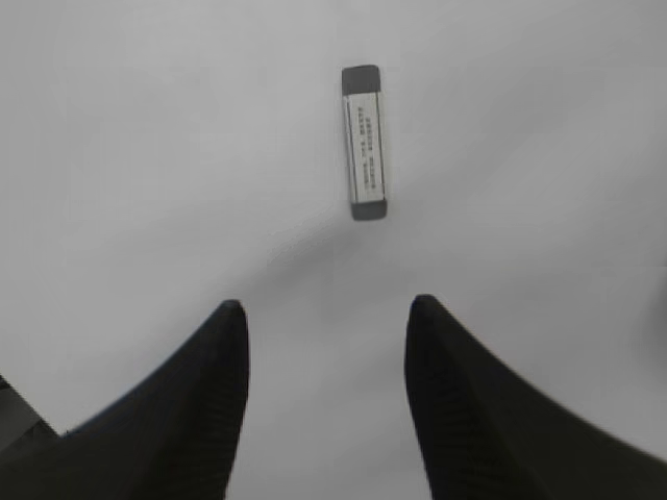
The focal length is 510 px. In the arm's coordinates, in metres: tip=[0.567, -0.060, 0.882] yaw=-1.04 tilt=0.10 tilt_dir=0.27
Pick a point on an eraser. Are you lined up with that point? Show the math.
Eraser: pixel (365, 142)
Spot straight below the gripper: (320, 214)
Error right in the picture ≈ 0.018 m
Error up in the picture ≈ 0.030 m
Picture right, in the arm's axes = (cos(yaw), sin(yaw)) = (cos(-1.04), sin(-1.04)) = (0.506, -0.862)
Picture up, in the arm's axes = (-sin(yaw), cos(yaw)) = (0.862, 0.506)
Move = error right · picture right + error up · picture up = 0.018 · (0.506, -0.862) + 0.030 · (0.862, 0.506) = (0.035, 0.000) m
Goal = tip + move = (0.567, -0.060) + (0.035, 0.000) = (0.602, -0.060) m
Length of the move = √(0.035² + 0.000²) = 0.035 m
Lined up (within 0.02 m)? 0.035 ≥ 0.02, so no
